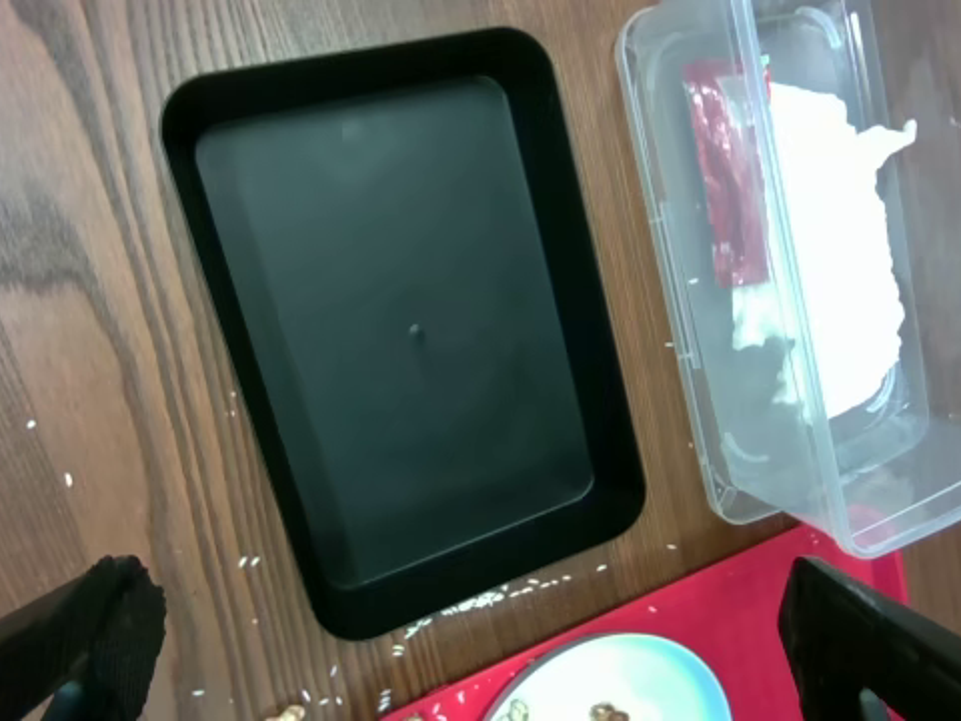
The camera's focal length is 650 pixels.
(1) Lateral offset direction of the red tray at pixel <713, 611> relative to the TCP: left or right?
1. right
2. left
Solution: 1
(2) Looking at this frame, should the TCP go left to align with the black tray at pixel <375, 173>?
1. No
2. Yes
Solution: 2
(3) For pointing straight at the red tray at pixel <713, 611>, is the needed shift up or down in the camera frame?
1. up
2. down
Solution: 2
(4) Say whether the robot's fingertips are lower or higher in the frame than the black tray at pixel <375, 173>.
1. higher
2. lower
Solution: 2
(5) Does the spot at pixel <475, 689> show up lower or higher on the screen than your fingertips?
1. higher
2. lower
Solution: 2
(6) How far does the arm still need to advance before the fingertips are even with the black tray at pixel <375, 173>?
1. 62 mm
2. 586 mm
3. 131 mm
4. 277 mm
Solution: 4
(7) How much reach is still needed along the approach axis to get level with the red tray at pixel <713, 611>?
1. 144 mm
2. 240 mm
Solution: 2
